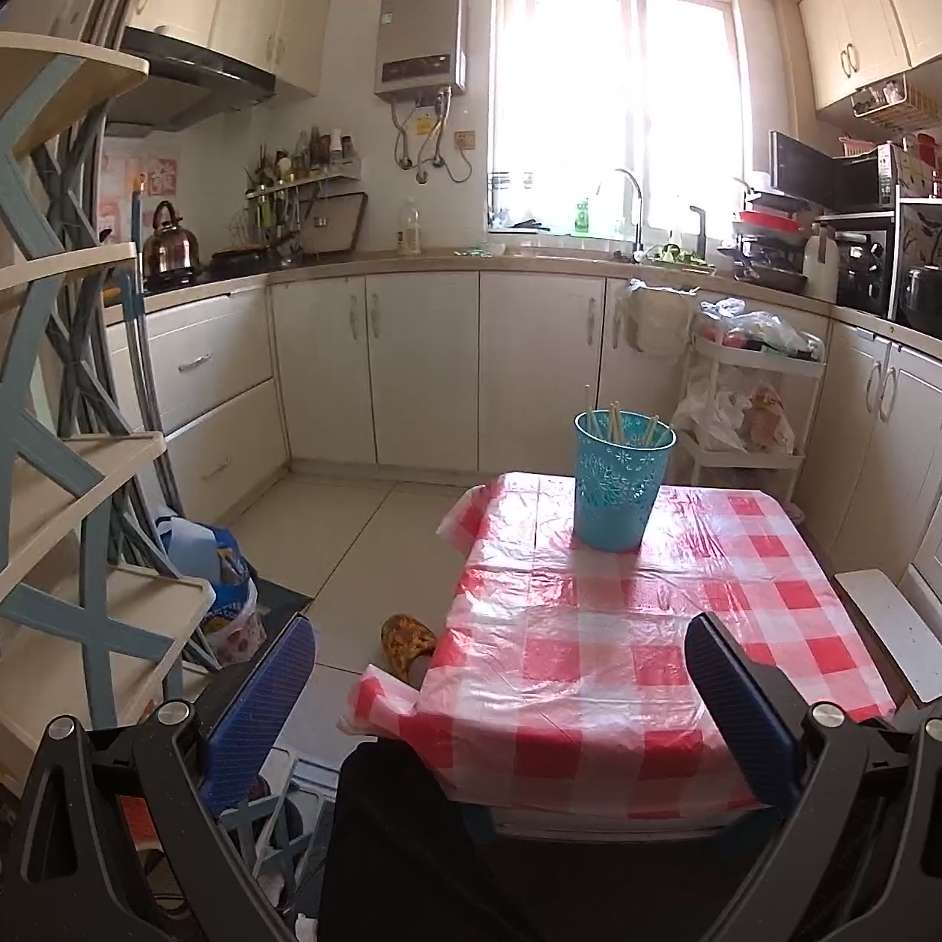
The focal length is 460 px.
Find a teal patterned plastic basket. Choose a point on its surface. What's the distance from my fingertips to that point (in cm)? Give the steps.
Where the fingertips would meet: at (496, 607), depth ≈ 13.1 cm
Teal patterned plastic basket: at (618, 481), depth ≈ 54.0 cm
Forward = object depth − fingertip depth = 54.0 − 13.1 = 40.9 cm
Right of the fingertips ≈ 14.6 cm
Down from the fingertips ≈ -4.1 cm
Straight-line distance = √(forward² + right² + down²) = √(40.9² + 14.6² + (-4.1)²) = 43.6 cm
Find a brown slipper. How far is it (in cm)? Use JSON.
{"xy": [406, 640], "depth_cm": 92.1}
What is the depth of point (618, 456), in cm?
52.3
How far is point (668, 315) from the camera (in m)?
1.080
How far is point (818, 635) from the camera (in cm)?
42.7
